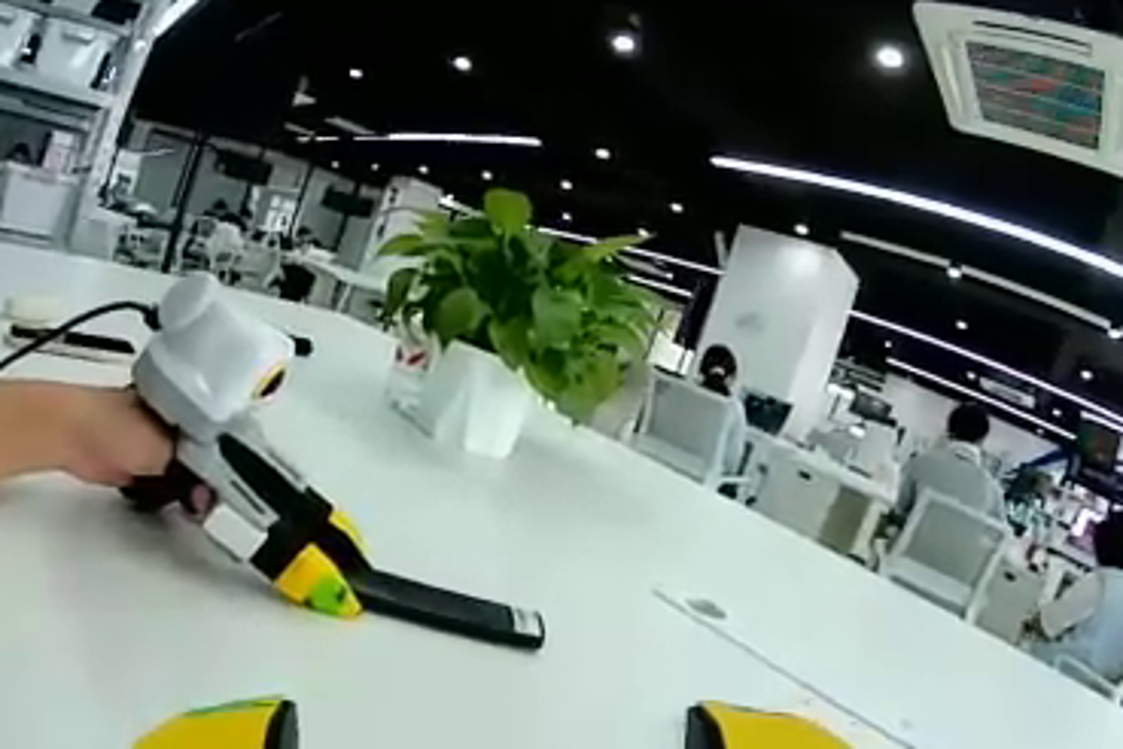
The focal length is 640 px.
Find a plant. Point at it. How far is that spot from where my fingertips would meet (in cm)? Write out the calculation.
Where the fingertips would meet: pixel (528, 687), depth: about 12.8 cm
Plant: pixel (534, 299), depth: about 68.9 cm
Ahead = object depth - fingertip depth = 68.9 - 12.8 = 56.1 cm
Right of the fingertips: about 5.3 cm
Down from the fingertips: about -19.2 cm
Total distance = sqrt(ahead^2 + right^2 + down^2) = sqrt(56.1^2 + 5.3^2 + (-19.2)^2) = 59.5 cm
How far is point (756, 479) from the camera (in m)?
3.270
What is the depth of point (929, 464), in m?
2.149
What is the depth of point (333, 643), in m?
0.316
